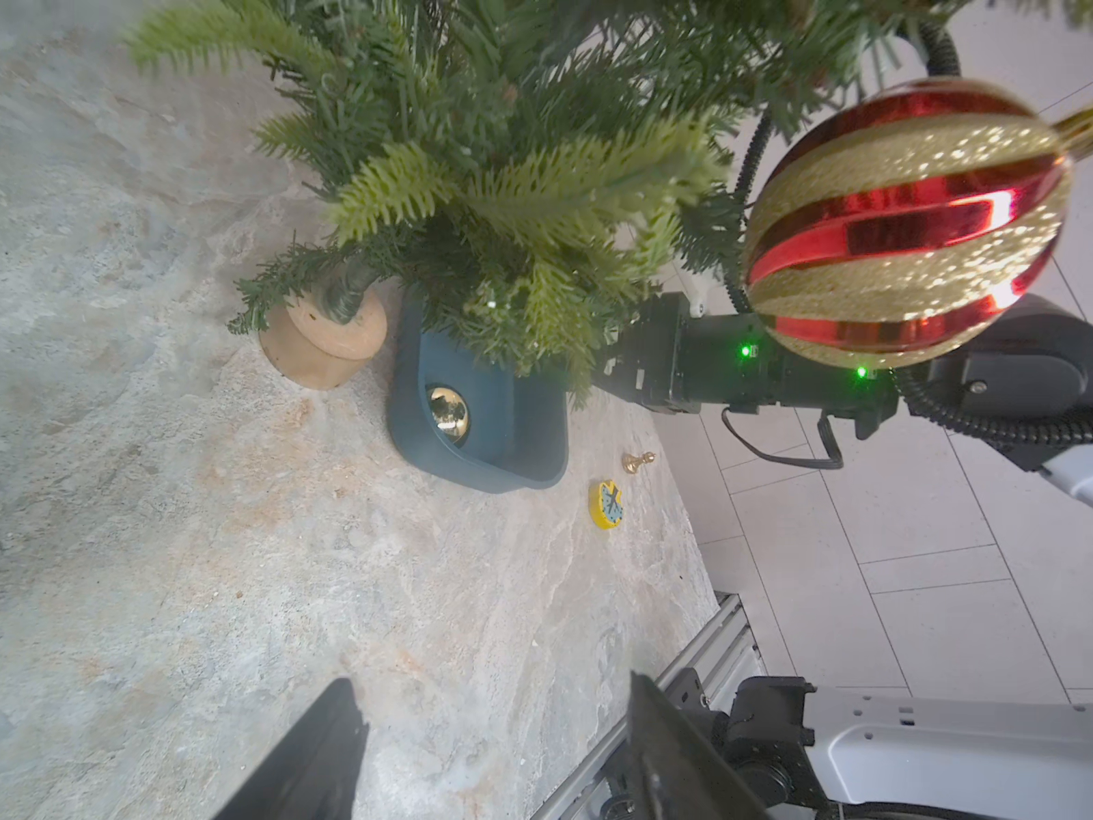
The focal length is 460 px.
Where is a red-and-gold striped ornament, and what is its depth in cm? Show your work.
Pixel: (908, 212)
Edges: (820, 125), (992, 320)
Size in pixels = √((992 − 820)² + (320 − 125)²) = 260 px
Physical size ≈ 6.9 cm
Depth = focal length × physical size ÷ size in pixels = 460 × 6.9 ÷ 260 = 12.2 cm
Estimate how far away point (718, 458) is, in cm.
70.7
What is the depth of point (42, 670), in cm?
20.3
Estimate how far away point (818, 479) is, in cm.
62.3
